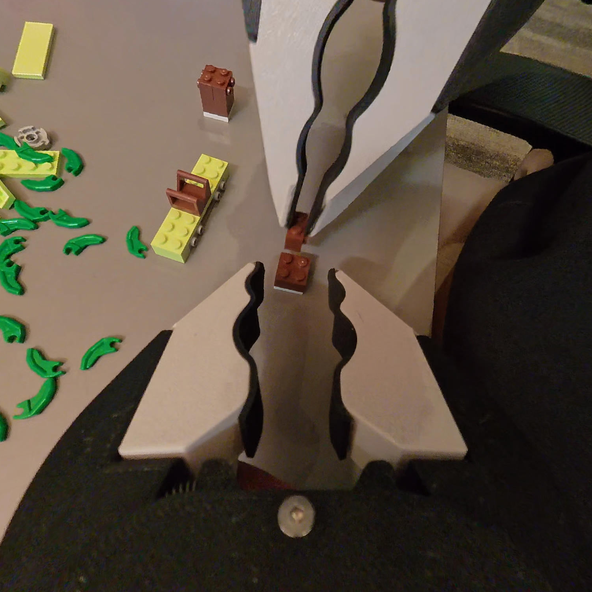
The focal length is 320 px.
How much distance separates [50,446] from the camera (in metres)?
0.134

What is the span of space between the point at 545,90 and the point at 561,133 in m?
0.048

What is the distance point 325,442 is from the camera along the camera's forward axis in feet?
0.481

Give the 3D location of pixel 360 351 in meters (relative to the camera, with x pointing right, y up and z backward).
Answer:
(0.018, -0.016, -0.087)

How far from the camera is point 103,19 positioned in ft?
0.747

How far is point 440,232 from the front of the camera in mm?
225

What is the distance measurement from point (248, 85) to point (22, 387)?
221 mm

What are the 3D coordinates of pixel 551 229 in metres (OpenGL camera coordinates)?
(0.123, 0.032, -0.150)

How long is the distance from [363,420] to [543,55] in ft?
7.023

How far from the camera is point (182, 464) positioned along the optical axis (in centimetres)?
6.2

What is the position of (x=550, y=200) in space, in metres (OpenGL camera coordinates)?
(0.143, 0.053, -0.175)

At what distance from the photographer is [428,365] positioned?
83 mm

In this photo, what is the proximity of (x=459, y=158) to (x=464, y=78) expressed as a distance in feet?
4.142

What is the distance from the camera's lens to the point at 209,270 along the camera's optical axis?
17.1 centimetres

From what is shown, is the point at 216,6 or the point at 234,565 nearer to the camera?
the point at 234,565

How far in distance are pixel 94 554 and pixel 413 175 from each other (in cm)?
23.1

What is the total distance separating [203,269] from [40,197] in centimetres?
9.6

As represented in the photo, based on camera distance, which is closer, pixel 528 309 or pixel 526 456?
pixel 526 456

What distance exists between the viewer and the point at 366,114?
10.5cm

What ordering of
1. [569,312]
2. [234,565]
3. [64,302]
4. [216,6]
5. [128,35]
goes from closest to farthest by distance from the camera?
[234,565] → [569,312] → [64,302] → [128,35] → [216,6]

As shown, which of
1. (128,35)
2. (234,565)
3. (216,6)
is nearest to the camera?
(234,565)

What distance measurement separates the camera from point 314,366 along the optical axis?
15.9 cm
